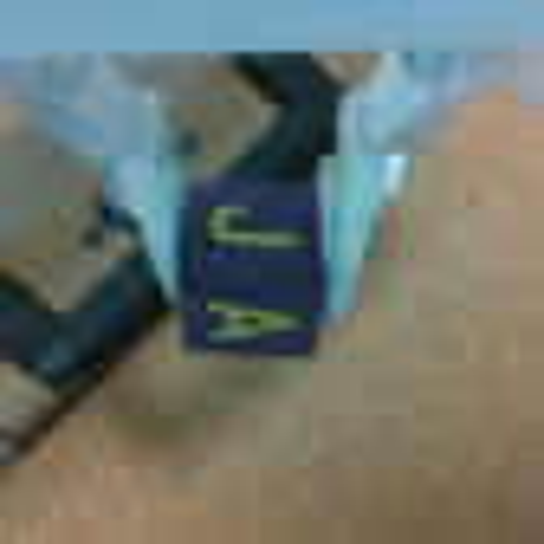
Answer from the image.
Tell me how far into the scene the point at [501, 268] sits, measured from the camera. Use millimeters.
It's roughly 462 millimeters from the lens.

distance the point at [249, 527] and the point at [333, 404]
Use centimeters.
Approximately 9.2 centimeters.

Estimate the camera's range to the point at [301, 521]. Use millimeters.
418 millimeters.

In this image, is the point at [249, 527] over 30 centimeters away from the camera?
Yes

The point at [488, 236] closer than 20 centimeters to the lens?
No

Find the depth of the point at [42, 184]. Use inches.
Approximately 13.4 inches.

